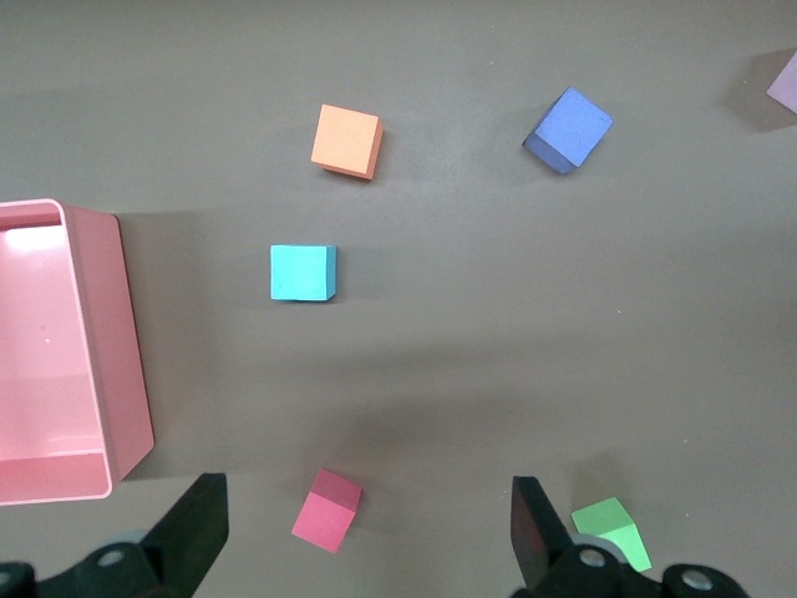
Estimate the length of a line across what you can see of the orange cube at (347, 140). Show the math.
Actual span ≈ 6.5 cm
Edge pixels: (340, 172), (354, 111)
Span in the image = √((354 − 340)² + (172 − 111)²) = 63 px
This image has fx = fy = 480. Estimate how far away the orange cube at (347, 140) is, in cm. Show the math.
Depth = focal length × actual span ÷ span in the image = 480 × 6.5 ÷ 63 = 49.5 cm
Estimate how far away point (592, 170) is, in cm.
55.6
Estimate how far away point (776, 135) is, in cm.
54.4
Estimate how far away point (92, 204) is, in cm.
57.9
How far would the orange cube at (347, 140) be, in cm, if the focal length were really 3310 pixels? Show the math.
Depth = focal length × actual span ÷ span in the image = 3310 × 6.5 ÷ 63 = 341.5 cm
